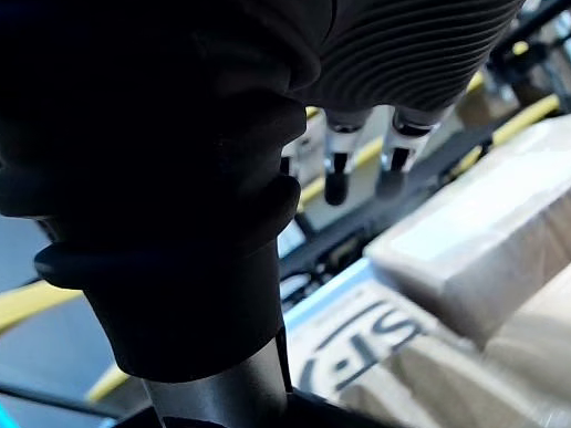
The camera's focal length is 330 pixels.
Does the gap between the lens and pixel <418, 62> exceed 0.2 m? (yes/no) No
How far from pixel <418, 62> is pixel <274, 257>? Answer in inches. 2.4 in
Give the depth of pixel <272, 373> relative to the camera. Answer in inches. 3.2 in
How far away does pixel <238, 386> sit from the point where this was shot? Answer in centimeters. 7.5 cm
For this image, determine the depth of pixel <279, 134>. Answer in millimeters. 65 mm
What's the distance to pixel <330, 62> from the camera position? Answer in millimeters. 84 mm
